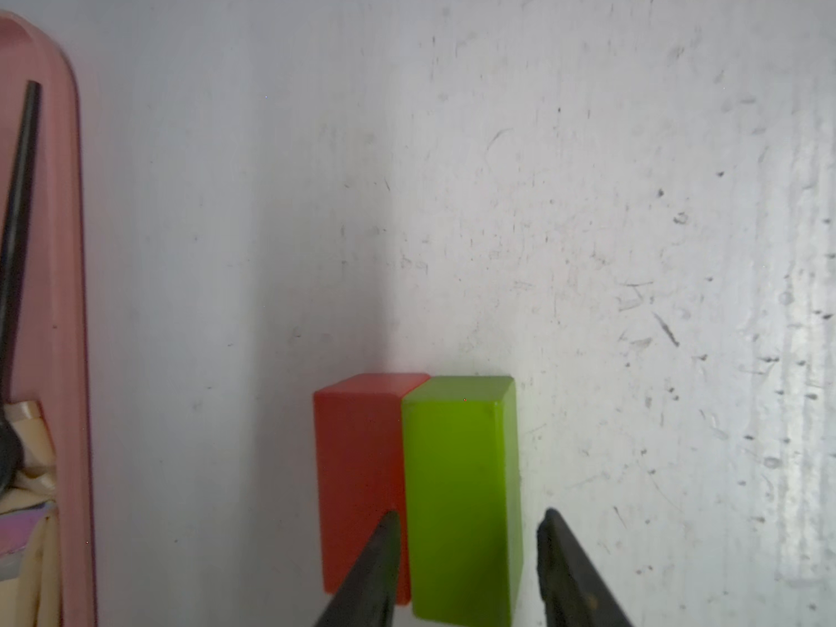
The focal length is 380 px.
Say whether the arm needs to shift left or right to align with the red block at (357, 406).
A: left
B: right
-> A
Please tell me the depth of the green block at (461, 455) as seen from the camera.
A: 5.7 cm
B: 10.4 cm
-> B
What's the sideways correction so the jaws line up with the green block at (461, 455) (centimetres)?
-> 0.2 cm to the left
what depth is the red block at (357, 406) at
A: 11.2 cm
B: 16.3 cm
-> A
